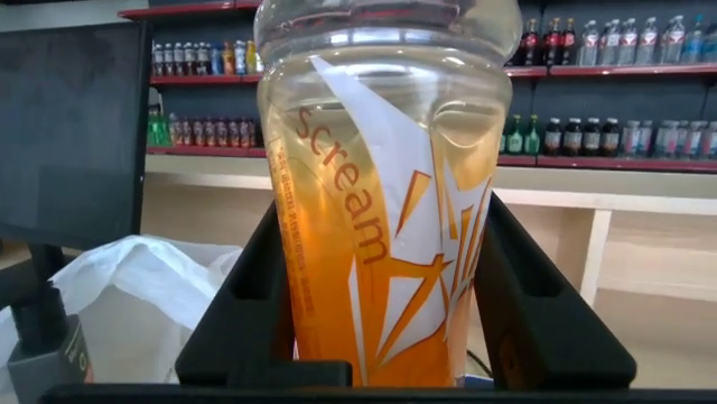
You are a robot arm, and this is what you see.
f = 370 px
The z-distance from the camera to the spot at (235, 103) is 201 centimeters.
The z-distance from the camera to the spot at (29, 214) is 40 centimeters.
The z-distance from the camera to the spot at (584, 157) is 161 centimeters.
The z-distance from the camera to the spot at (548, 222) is 46 centimeters.
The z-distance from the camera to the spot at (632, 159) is 156 centimeters.
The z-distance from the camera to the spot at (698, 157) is 150 centimeters.
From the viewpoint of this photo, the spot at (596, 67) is 151 centimeters away.
